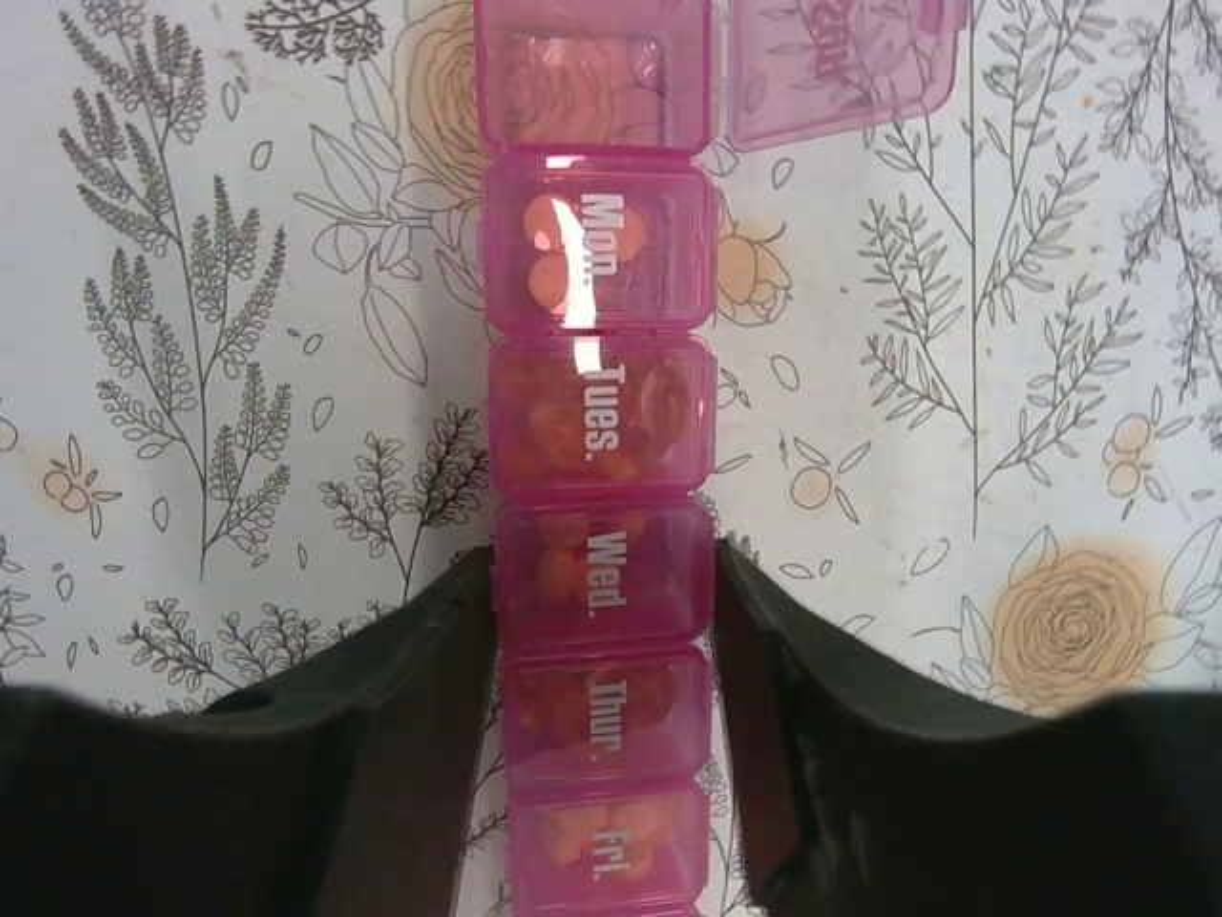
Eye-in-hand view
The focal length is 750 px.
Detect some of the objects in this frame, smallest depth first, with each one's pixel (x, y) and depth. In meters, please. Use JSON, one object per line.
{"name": "orange pill", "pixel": [545, 213], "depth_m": 0.121}
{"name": "orange pill", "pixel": [548, 277], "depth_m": 0.123}
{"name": "orange pill", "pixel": [632, 237], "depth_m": 0.124}
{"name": "orange pill", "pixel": [518, 375], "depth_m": 0.125}
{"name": "orange pill", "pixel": [556, 428], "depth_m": 0.127}
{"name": "orange pill", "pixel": [522, 463], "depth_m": 0.128}
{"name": "orange pill", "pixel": [617, 465], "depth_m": 0.129}
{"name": "orange pill", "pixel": [556, 530], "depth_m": 0.130}
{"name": "orange pill", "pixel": [556, 570], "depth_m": 0.131}
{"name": "orange pill", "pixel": [581, 824], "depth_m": 0.141}
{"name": "orange pill", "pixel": [564, 849], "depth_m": 0.142}
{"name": "orange pill", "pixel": [644, 820], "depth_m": 0.143}
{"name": "orange pill", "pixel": [640, 856], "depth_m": 0.144}
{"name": "orange pill", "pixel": [665, 833], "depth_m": 0.144}

